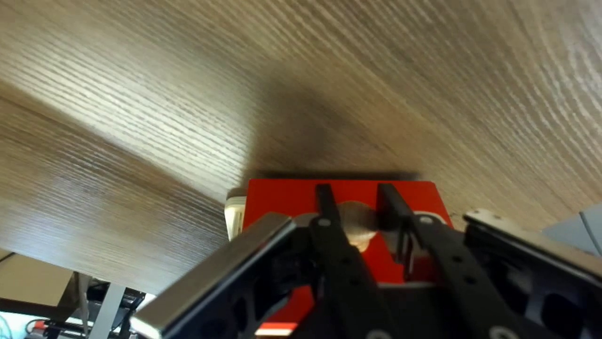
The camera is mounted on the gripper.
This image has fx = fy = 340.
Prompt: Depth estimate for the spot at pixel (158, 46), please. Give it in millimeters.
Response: 169

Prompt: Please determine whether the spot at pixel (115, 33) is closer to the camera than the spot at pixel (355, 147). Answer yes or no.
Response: Yes

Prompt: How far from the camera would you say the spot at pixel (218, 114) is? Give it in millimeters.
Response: 197

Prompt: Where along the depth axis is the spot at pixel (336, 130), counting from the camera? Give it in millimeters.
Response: 205

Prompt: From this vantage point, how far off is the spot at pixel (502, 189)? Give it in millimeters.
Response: 240

